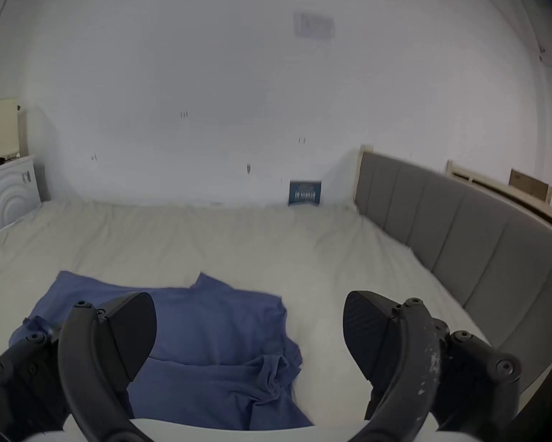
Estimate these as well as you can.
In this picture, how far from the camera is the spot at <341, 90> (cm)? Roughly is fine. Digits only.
90
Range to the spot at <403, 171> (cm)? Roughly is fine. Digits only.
66
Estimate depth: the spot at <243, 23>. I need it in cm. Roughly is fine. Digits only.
69
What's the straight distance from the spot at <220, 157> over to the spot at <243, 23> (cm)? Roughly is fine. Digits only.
74
